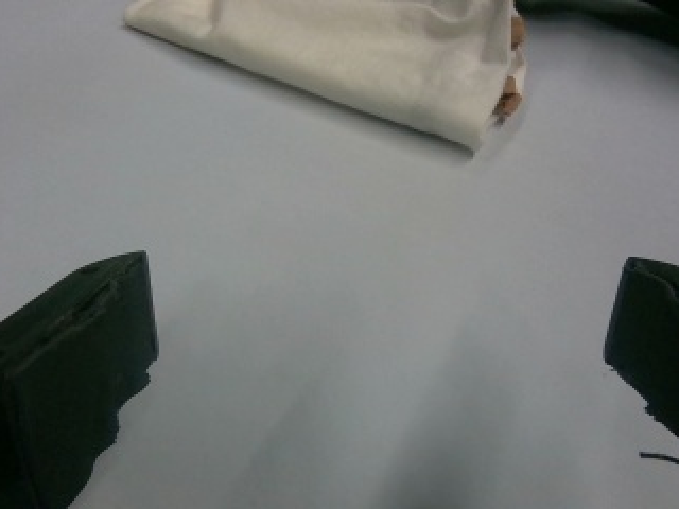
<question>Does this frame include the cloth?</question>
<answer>Yes.</answer>
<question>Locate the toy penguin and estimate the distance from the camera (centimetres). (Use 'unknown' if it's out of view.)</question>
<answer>unknown</answer>
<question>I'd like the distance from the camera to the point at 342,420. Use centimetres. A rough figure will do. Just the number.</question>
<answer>13</answer>
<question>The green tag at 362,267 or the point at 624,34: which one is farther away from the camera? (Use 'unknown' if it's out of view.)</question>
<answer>unknown</answer>
